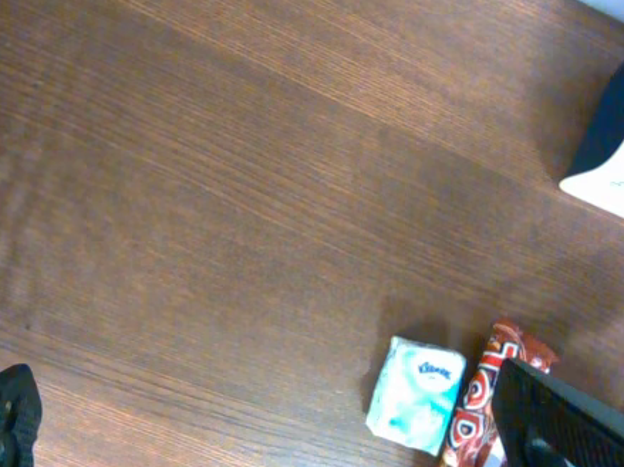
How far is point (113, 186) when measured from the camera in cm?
33.0

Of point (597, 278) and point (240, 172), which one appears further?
point (597, 278)

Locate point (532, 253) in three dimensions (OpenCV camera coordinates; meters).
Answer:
(0.175, 0.016, 0.384)

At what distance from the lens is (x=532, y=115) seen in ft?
1.238

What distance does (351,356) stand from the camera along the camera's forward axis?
36.7 cm

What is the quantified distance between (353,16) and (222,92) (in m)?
0.115

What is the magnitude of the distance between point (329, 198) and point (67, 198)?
19.5 cm

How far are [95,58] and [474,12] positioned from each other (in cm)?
29.0

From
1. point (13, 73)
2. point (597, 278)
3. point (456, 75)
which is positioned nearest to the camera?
point (13, 73)

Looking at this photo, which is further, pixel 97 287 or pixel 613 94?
pixel 613 94

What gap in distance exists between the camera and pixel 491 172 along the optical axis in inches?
14.76

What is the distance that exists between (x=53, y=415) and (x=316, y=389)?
0.201 metres

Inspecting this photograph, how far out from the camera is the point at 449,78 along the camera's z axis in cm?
36.5

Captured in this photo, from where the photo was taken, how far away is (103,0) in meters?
0.321

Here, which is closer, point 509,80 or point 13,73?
point 13,73

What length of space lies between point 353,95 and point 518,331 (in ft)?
0.727

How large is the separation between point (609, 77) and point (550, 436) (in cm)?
39.5

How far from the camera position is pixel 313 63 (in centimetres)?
34.8

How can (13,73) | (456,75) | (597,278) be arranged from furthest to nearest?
1. (597,278)
2. (456,75)
3. (13,73)

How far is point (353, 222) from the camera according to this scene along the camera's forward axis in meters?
0.360

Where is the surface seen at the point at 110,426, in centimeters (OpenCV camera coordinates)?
(-15.3, 14.7, 33.9)

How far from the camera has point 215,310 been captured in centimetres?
34.7

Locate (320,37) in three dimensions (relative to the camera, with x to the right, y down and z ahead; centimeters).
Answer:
(0.6, -14.8, 34.8)
